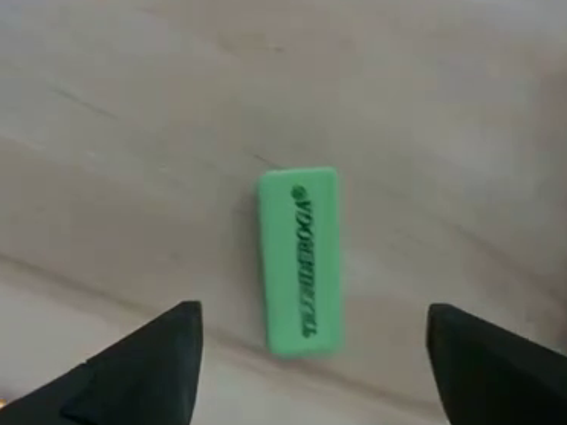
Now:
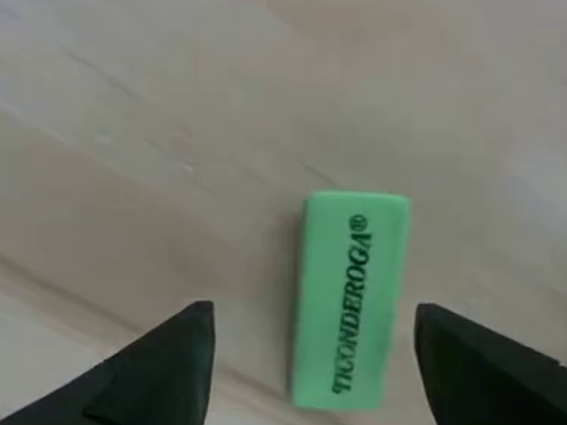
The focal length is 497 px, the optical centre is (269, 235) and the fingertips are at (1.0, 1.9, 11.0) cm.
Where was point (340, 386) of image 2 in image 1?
[308, 330]
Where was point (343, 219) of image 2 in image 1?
[287, 192]
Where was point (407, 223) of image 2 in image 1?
[337, 188]
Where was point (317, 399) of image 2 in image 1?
[291, 345]
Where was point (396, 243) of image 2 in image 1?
[332, 205]
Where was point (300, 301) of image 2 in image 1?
[264, 261]
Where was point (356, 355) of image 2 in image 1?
[316, 302]
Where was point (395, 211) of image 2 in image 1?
[327, 180]
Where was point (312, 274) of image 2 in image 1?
[270, 241]
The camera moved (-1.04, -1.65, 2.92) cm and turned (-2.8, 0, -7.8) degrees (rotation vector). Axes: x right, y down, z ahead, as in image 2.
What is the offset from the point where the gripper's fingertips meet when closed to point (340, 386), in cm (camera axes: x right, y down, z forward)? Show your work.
Same point in image 1: (308, 330)
Lens distortion: small
With the camera's turn undone = (308, 330) rotated by (2.8, 0, 7.8) degrees = (296, 309)
Shift in y = 309 - 386 = -77 px
Pixels from centre = 309 - 235 = 74 px
Depth = (focal length · move down - pixels from centre · move ahead) / shift = (497 · (-1.65) - 74 · 2.92) / (-77) = (-820.05 - 216.08) / (-77) = -1036.13 / (-77) = 13.5 cm
Right of the camera = (x - centre x) · depth / focal length = (340 - 269) · 13.5 / 497 = 1.9 cm
Down from the camera = (y - centre y) · depth / focal length = (386 - 235) · 13.5 / 497 = 4.1 cm
Offset = (right, down, depth) - fingertips = (1.9, 4.1, 13.5) - (1.0, 1.9, 11.0) = (0.9, 2.2, 2.5) cm
Would the fingertips close on that exact spot? no
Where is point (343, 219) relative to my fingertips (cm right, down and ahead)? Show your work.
Same point in image 1: (287, 192)
Lens distortion: small
With the camera's turn undone = (287, 192) rotated by (2.8, 0, 7.8) degrees = (294, 170)
Shift in x = 294 - 343 = -49 px
Pixels from centre = 294 - 269 = 25 px
Depth = (focal length · move right - pixels from centre · move ahead) / shift = (497 · (-1.04) - 25 · 2.92) / (-49) = (-516.88 - 73) / (-49) = -589.88 / (-49) = 12.0 cm
Right of the camera = (x - centre x) · depth / focal length = (343 - 269) · 12.0 / 497 = 1.8 cm
Down from the camera = (y - centre y) · depth / focal length = (219 - 235) · 12.0 / 497 = -0.4 cm
Offset = (right, down, depth) - fingertips = (1.8, -0.4, 12.0) - (1.0, 1.9, 11.0) = (0.8, -2.3, 1.0) cm
Would the fingertips close on that exact spot? no
